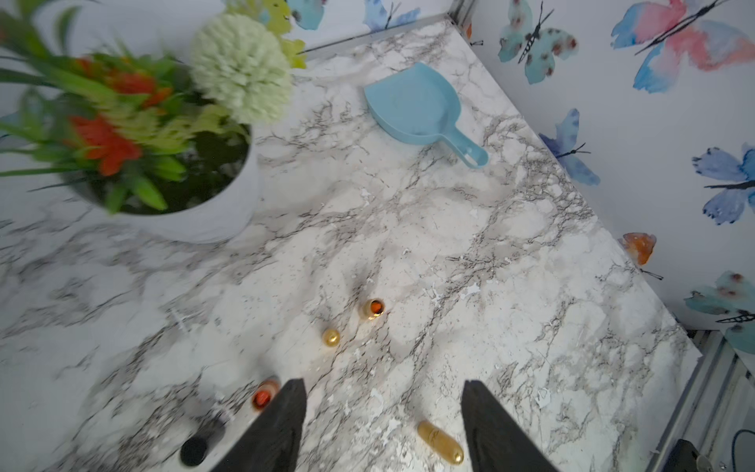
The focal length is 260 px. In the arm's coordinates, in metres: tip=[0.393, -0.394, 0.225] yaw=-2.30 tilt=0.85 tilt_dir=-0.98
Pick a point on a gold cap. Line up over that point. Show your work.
Gold cap: at (330, 337)
Spot straight below the gripper: (328, 359)
Error right in the picture: about -0.001 m
Error up in the picture: about 0.021 m
Picture right, in the arm's axes = (cos(yaw), sin(yaw)) = (cos(-2.30), sin(-2.30)) = (-0.666, -0.746)
Picture up, in the arm's axes = (-sin(yaw), cos(yaw)) = (0.746, -0.666)
Move = error right * picture right + error up * picture up = -0.001 * (-0.666, -0.746) + 0.021 * (0.746, -0.666) = (0.016, -0.013) m
Goal = tip + move = (0.393, -0.394) + (0.016, -0.013) = (0.409, -0.407) m
Distance to move = sqrt(0.016^2 + (-0.013)^2) = 0.021 m
Lined up before moving (within 0.02 m)? 0.021 >= 0.02, so no
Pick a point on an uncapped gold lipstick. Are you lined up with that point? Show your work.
Uncapped gold lipstick: at (372, 309)
Spot straight below the gripper: (328, 359)
Error right in the picture: about 0.040 m
Error up in the picture: about 0.047 m
Picture right, in the arm's axes = (cos(yaw), sin(yaw)) = (cos(-2.30), sin(-2.30)) = (-0.666, -0.746)
Picture up, in the arm's axes = (-sin(yaw), cos(yaw)) = (0.746, -0.666)
Move = error right * picture right + error up * picture up = 0.040 * (-0.666, -0.746) + 0.047 * (0.746, -0.666) = (0.008, -0.061) m
Goal = tip + move = (0.393, -0.394) + (0.008, -0.061) = (0.401, -0.455) m
Distance to move = sqrt(0.008^2 + (-0.061)^2) = 0.062 m
Lined up (within 0.02 m)? 0.062 >= 0.02, so no
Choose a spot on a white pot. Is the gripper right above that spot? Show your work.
White pot: at (212, 217)
Spot straight below the gripper: (328, 359)
Error right in the picture: about -0.106 m
Error up in the picture: about 0.104 m
Picture right, in the arm's axes = (cos(yaw), sin(yaw)) = (cos(-2.30), sin(-2.30)) = (-0.666, -0.746)
Picture up, in the arm's axes = (-sin(yaw), cos(yaw)) = (0.746, -0.666)
Move = error right * picture right + error up * picture up = -0.106 * (-0.666, -0.746) + 0.104 * (0.746, -0.666) = (0.148, 0.010) m
Goal = tip + move = (0.393, -0.394) + (0.148, 0.010) = (0.541, -0.384) m
Distance to move = sqrt(0.148^2 + 0.010^2) = 0.148 m
Lined up (within 0.02 m)? 0.148 >= 0.02, so no
